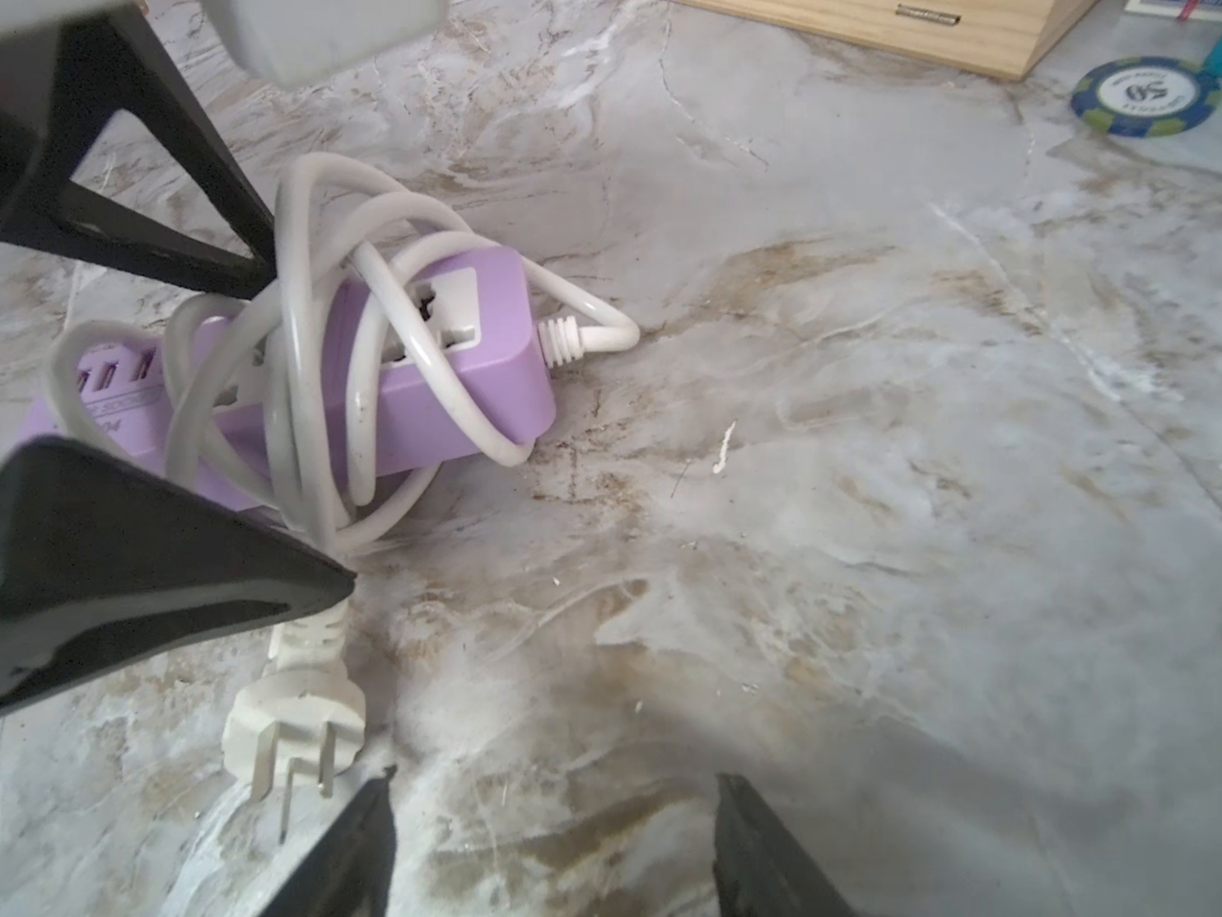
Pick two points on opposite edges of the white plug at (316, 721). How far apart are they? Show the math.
Real size ≈ 3.1 cm
Opposite edges: (250, 685), (361, 746)
Size in the image = √((361 − 250)² + (746 − 685)²) = 127 px
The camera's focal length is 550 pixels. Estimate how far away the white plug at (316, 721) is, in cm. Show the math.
Depth = focal length × real size ÷ size in the image = 550 × 3.1 ÷ 127 = 13.4 cm
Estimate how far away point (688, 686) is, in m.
0.144
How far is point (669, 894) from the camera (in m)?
0.125
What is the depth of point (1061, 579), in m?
0.135
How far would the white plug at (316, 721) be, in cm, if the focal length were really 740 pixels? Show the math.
Depth = focal length × real size ÷ size in the image = 740 × 3.1 ÷ 127 = 18.1 cm
